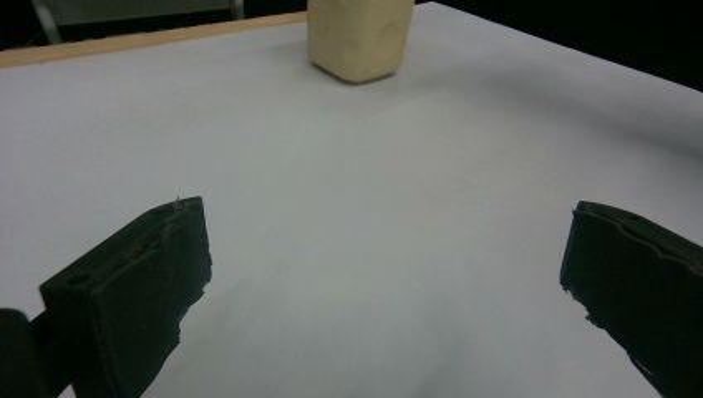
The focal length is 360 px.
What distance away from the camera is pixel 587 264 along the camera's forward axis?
79 mm

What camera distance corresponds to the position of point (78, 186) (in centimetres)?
21.3

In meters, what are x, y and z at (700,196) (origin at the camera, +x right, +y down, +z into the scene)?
(0.274, -0.002, 0.281)

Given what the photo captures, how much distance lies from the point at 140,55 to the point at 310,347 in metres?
0.347

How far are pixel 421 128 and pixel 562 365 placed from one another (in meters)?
0.204

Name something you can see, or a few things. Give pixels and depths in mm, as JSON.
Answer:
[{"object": "cup", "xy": [360, 38], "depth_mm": 324}]

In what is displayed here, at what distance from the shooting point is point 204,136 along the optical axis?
26.5 cm

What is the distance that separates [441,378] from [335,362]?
0.151 feet

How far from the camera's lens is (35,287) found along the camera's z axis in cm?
16.3

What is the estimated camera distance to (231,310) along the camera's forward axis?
0.166 m

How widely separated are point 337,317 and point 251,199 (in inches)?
3.69

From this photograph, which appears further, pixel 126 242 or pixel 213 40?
pixel 213 40

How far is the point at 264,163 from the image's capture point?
0.820 ft

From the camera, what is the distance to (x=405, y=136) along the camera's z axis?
0.297 meters

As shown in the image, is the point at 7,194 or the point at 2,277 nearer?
the point at 2,277

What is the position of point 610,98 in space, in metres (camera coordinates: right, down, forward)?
(0.297, -0.115, 0.408)

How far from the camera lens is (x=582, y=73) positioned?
46.0 centimetres
